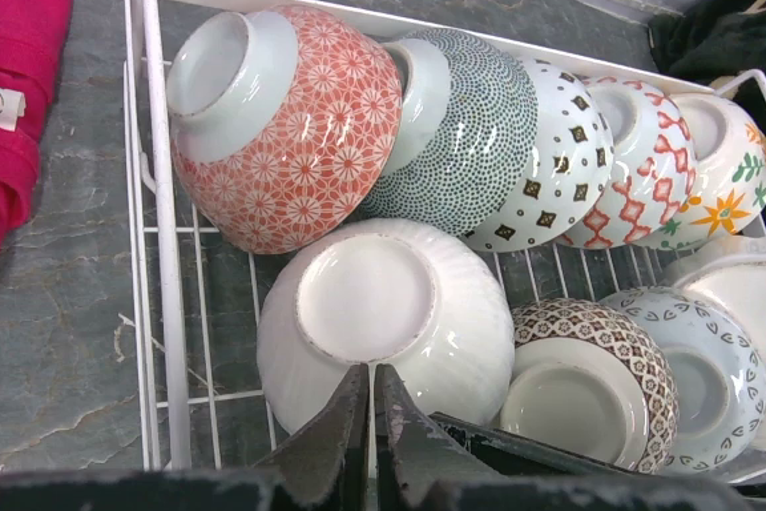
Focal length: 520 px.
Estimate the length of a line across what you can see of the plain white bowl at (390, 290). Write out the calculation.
True size ≈ 10.3 cm
Edge pixels: (258, 330), (510, 318)
Size in the image = √((510 − 258)² + (330 − 318)²) = 252 px
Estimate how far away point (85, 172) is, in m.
0.28
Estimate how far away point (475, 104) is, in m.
0.23
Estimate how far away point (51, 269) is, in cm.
26.2
